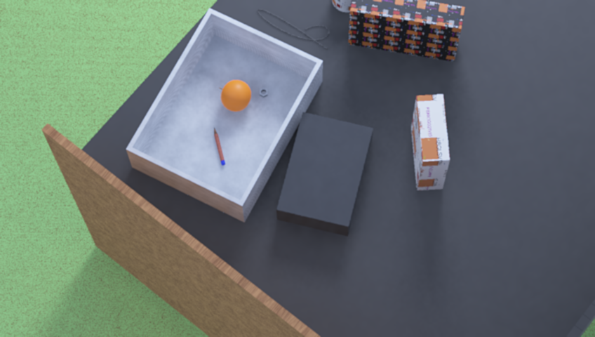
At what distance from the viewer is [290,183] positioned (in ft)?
11.051

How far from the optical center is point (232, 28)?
3.485 metres

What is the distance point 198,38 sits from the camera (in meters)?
3.461

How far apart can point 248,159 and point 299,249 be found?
251mm

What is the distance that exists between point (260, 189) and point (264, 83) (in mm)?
278

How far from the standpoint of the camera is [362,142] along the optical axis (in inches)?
133.93

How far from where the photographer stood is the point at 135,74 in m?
4.234

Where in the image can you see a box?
[430,142]

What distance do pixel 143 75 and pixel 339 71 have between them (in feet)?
2.886

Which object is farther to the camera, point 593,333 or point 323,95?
point 593,333

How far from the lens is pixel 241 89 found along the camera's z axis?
3448 millimetres

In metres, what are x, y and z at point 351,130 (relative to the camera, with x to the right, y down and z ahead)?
(0.125, -0.087, 3.412)

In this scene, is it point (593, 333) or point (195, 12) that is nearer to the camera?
point (593, 333)

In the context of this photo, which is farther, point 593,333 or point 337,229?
point 593,333

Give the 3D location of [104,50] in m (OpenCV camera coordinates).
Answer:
(-0.559, -0.341, 4.261)

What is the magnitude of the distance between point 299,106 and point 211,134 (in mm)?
233

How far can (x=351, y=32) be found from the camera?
11.486 feet

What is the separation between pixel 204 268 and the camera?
3.232 metres
